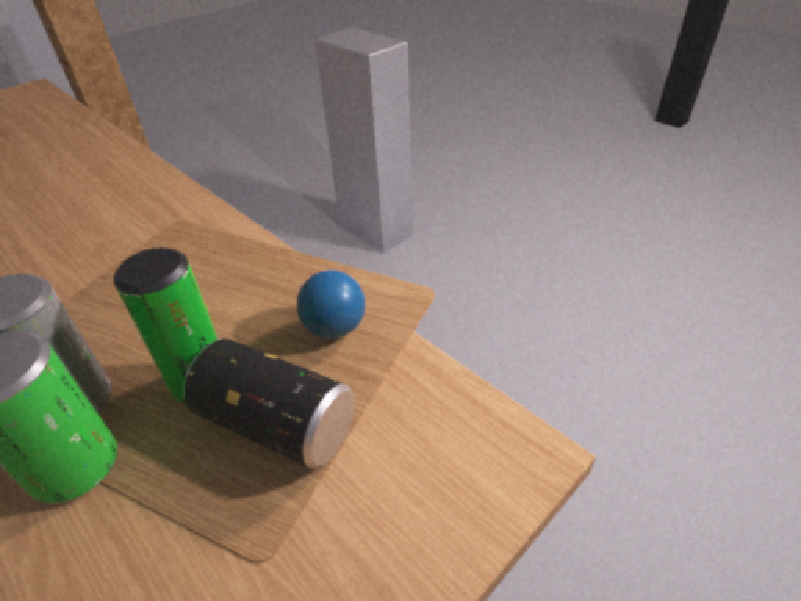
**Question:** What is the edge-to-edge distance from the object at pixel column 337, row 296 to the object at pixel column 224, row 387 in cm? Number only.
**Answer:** 5.1

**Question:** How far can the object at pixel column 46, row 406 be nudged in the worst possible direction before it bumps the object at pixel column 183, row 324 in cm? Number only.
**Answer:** 5.4

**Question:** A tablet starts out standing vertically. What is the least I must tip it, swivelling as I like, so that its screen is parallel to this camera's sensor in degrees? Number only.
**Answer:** 42

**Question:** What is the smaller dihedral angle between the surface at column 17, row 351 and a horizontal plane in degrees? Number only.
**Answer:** 0

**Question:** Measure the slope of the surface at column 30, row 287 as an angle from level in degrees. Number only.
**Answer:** 0

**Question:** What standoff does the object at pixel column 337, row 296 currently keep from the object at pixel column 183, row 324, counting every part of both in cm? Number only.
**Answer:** 7.3

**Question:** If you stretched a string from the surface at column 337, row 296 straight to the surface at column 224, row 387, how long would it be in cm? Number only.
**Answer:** 12.6

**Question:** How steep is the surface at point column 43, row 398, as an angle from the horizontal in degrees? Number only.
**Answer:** 90

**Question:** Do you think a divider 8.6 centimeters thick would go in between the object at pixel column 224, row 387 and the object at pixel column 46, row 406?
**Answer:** no

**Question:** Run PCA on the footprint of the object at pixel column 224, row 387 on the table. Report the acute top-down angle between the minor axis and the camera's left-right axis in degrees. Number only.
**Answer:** 61

